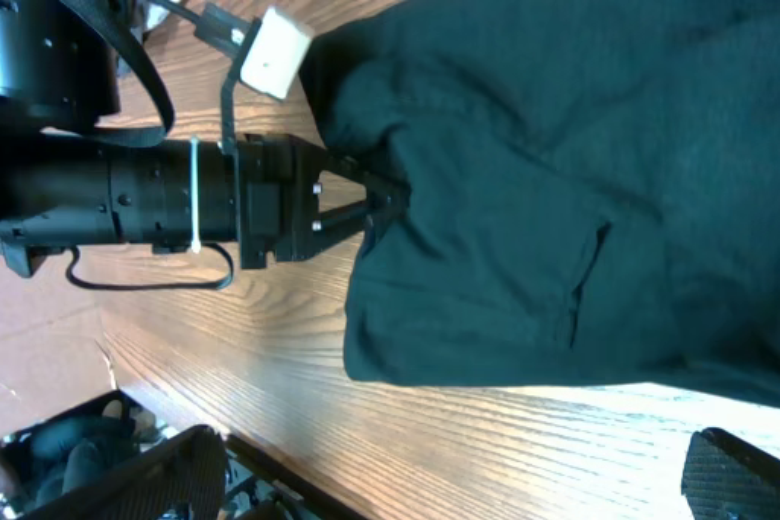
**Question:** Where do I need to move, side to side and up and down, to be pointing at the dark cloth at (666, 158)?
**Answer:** Right 9.5 cm and up 2.5 cm

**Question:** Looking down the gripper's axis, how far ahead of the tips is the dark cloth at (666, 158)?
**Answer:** 15.4 cm

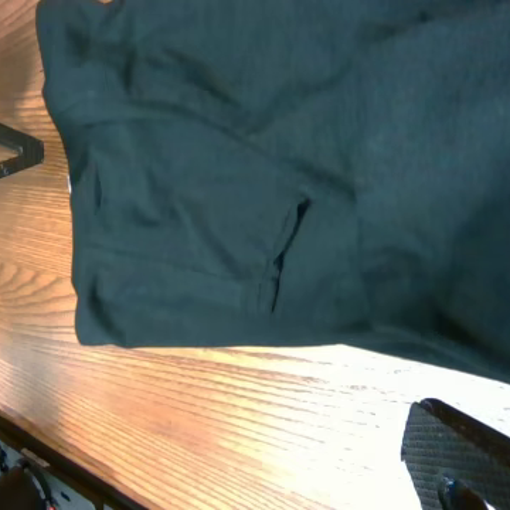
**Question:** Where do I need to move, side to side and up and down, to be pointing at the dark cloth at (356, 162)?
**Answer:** Right 8.4 cm and up 1.6 cm

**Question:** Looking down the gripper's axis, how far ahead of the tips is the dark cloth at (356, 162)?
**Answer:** 16.2 cm

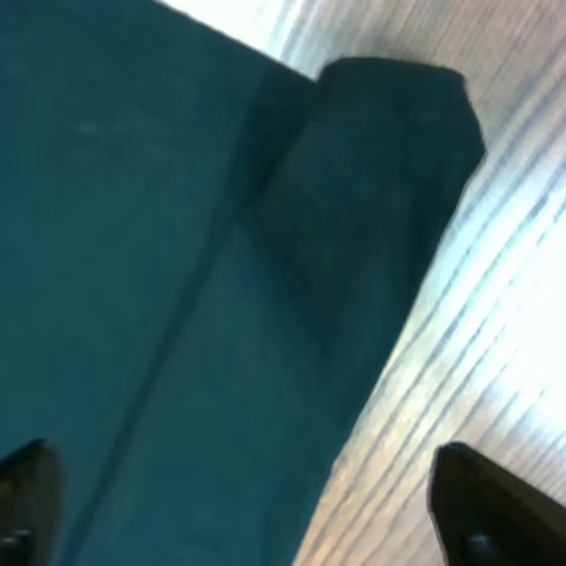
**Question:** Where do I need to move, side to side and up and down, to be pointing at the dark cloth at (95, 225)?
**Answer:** Left 6.7 cm and up 0.0 cm

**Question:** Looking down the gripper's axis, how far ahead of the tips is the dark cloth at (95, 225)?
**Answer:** 14.2 cm

